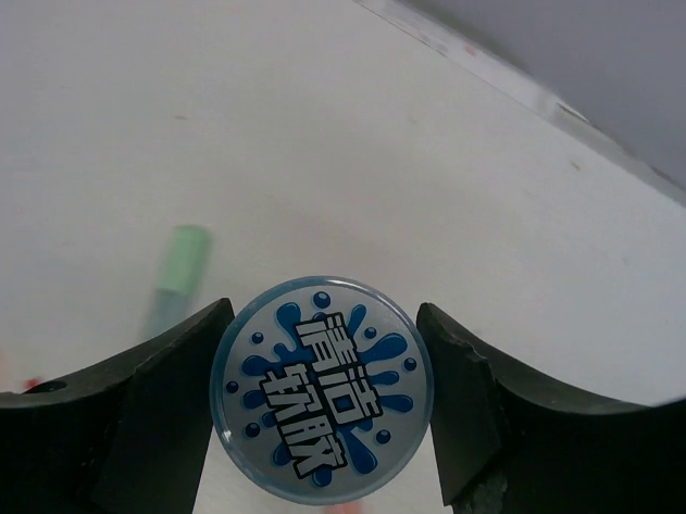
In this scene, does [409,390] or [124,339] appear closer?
[409,390]

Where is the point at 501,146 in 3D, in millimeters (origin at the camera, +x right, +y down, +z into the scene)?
(127, -89, 341)

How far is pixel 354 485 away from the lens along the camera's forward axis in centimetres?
10.9

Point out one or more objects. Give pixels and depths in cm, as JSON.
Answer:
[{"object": "green stick", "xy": [184, 259], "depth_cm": 29.6}]

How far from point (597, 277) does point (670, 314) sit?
0.06 m

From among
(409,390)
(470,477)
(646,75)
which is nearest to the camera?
(470,477)

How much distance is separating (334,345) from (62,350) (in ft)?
0.81

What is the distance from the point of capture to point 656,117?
1.081 ft

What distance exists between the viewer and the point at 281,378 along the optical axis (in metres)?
0.11

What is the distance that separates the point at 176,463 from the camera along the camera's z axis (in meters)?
0.10

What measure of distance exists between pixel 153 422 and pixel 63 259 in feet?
0.85

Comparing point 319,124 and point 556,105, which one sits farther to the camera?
point 556,105

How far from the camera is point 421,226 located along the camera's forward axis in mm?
317

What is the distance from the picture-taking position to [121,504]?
0.245ft

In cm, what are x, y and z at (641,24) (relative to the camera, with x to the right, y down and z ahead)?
(20.1, -15.6, 28.6)

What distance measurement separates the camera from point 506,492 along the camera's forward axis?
0.07 meters

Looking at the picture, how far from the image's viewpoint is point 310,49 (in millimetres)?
348

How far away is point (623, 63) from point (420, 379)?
1.060 ft
